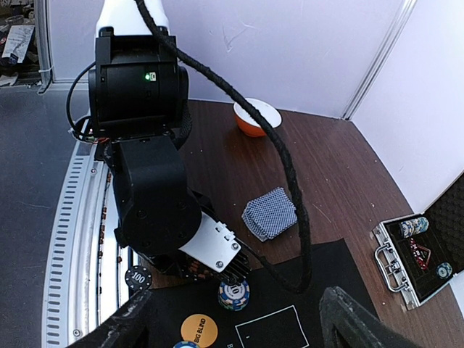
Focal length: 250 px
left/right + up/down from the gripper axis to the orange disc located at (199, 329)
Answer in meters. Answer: 0.049 m to the left, 0.211 m down
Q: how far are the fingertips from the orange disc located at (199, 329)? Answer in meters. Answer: 0.243 m
